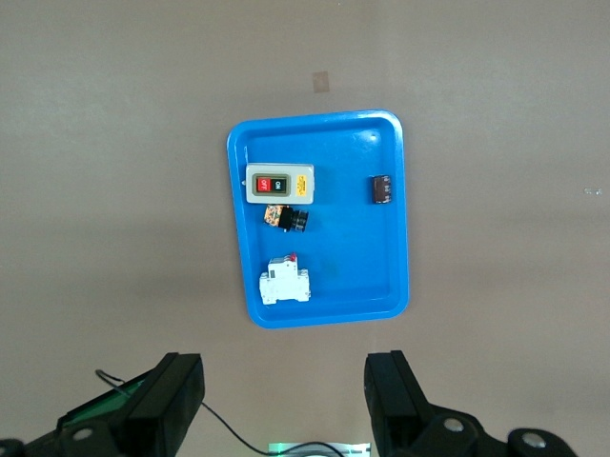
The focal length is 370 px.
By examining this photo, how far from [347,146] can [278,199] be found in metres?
0.141

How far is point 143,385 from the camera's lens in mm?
152

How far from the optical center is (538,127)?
1.894ft

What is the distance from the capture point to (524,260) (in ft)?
2.042

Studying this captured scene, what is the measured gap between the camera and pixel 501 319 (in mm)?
644

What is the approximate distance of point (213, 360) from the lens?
652 millimetres

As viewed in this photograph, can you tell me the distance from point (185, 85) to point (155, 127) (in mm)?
79

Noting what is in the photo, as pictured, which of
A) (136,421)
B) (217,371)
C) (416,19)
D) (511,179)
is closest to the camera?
(136,421)

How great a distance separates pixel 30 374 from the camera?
2.142 ft

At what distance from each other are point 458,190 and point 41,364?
0.779 m

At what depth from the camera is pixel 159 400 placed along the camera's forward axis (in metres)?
0.140

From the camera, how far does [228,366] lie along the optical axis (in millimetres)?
655

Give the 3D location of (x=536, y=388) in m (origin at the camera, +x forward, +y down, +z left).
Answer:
(0.673, 0.288, -0.420)

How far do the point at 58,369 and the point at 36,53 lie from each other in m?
0.524

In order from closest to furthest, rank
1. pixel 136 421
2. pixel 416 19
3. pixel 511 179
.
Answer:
pixel 136 421 < pixel 416 19 < pixel 511 179

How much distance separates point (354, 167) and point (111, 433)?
0.514 metres

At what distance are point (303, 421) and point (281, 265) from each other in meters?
0.316

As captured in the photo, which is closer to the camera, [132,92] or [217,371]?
[132,92]

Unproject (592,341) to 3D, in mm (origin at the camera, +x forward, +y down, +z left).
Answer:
(655, 195, -509)

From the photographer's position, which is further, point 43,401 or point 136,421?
point 43,401

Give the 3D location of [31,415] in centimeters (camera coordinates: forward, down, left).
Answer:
(67.0, 33.4, 50.4)

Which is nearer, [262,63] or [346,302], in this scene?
[262,63]

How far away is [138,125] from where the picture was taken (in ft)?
1.865
